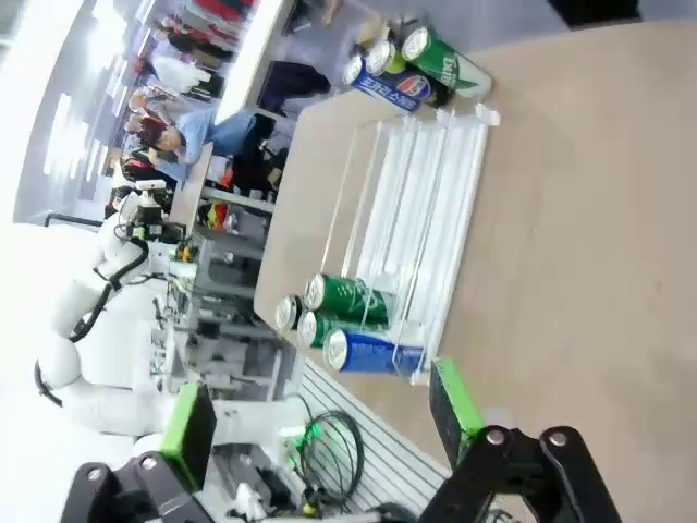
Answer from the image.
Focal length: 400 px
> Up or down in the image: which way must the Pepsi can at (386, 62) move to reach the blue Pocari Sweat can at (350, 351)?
down
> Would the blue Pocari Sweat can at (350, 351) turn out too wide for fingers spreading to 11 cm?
nope
